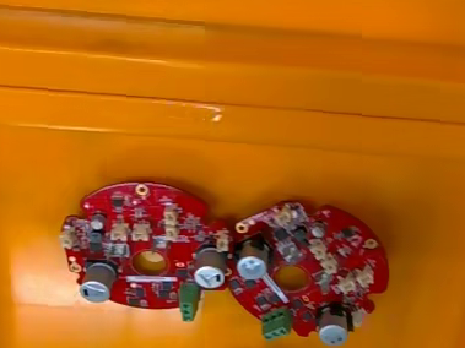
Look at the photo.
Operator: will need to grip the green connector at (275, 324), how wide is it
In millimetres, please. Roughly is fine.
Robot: 17 millimetres
